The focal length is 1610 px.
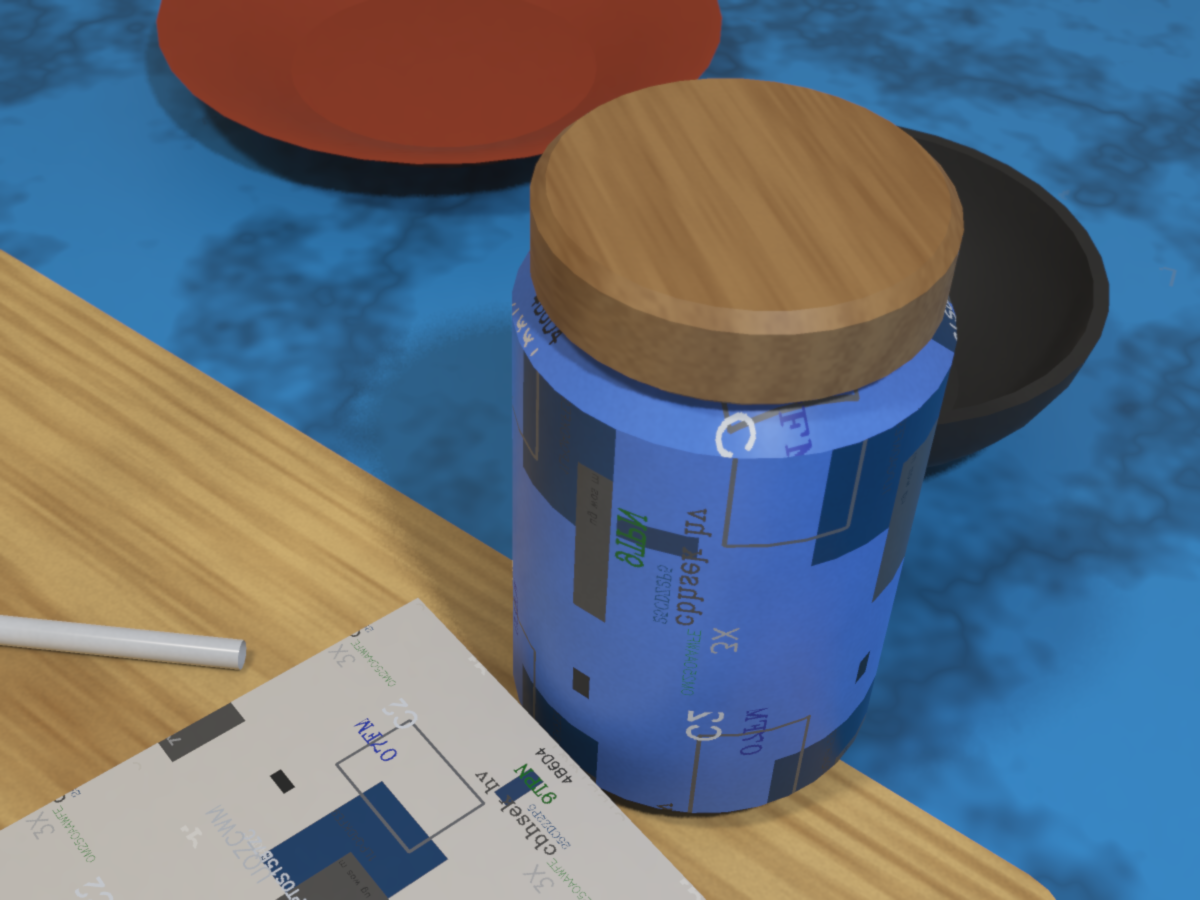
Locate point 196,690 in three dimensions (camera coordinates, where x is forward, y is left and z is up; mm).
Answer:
(277, 69, -41)

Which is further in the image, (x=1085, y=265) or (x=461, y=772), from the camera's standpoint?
(x=1085, y=265)

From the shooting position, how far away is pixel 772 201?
0.21 meters

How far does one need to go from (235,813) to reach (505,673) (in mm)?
59

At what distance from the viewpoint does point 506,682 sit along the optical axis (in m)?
0.28

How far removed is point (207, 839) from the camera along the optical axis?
23.6 centimetres

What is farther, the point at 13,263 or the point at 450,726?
the point at 13,263

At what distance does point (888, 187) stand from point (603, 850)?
0.10 meters

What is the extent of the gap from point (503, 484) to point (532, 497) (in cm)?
8.7

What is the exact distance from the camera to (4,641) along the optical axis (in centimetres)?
28.0

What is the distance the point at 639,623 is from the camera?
0.746ft

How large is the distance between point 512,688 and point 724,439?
9.4 centimetres

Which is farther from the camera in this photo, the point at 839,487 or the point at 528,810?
the point at 528,810

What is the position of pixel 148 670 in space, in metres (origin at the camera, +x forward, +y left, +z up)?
(0.280, 0.078, -0.038)

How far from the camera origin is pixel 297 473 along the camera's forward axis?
12.45 inches

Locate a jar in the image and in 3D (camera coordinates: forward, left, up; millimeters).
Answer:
[721, 430], at (202, -15, 2)

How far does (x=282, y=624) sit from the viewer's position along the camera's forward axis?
0.947ft

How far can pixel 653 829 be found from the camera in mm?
260
